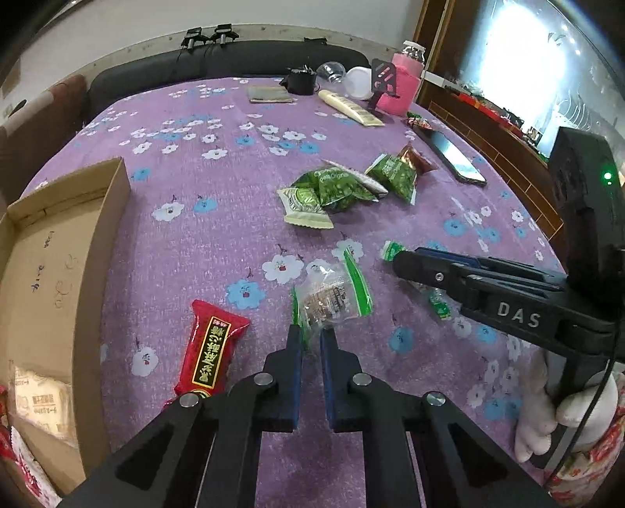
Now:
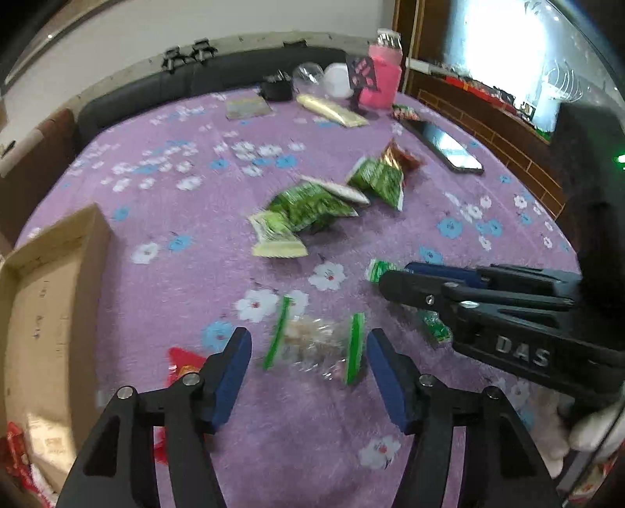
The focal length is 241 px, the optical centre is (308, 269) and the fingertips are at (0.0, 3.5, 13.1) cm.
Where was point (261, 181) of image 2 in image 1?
[286, 161]
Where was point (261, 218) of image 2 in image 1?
[288, 192]
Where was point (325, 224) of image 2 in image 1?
[348, 206]
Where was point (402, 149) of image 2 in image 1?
[417, 152]
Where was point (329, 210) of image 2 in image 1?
[353, 193]
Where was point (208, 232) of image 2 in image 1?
[234, 199]
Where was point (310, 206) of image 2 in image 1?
[337, 186]
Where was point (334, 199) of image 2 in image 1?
[358, 185]
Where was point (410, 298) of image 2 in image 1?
[421, 275]
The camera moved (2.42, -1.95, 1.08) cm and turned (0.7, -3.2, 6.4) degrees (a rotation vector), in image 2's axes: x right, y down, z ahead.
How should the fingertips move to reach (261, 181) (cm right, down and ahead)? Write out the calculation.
Match in image 1: (286, 161)
Lens distortion: small
Without the rotation = (286, 161) rotated by (-0.7, 3.2, -6.4) degrees = (288, 167)
Parallax in x = 288 - 261 = 27 px
Pixels from centre = 288 - 308 = -20 px
Depth = (focal length × move right - pixels from centre × move ahead) / parallax = (241 × 2.42 - (-20) × 1.08) / 27 = (583.22 - (-21.6)) / 27 = 604.82 / 27 = 22.4 cm
Right of the camera ≈ -4.7 cm
Down from the camera ≈ -8.7 cm
From the fingertips = (right, down, depth) - fingertips = (-4.7, -8.7, 22.4) - (0.0, 3.5, 13.1) = (-4.7, -12.2, 9.3) cm
Between the fingers? no
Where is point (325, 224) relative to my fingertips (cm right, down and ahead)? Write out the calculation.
Match in image 1: (348, 206)
Lens distortion: small
Without the rotation = (348, 206) rotated by (-0.7, 3.2, -6.4) degrees = (355, 204)
Parallax in x = 355 - 325 = 30 px
Pixels from centre = 355 - 308 = 47 px
Depth = (focal length × move right - pixels from centre × move ahead) / parallax = (241 × 2.42 - 47 × 1.08) / 30 = (583.22 - 50.76) / 30 = 532.46 / 30 = 17.7 cm
Right of the camera = (x - centre x) × depth / focal length = (325 - 308) × 17.7 / 241 = 1.2 cm
Down from the camera = (y - centre y) × depth / focal length = (224 - 269) × 17.7 / 241 = -3.3 cm
From the fingertips = (right, down, depth) - fingertips = (1.2, -3.3, 17.7) - (0.0, 3.5, 13.1) = (1.2, -6.8, 4.6) cm
Between the fingers? no
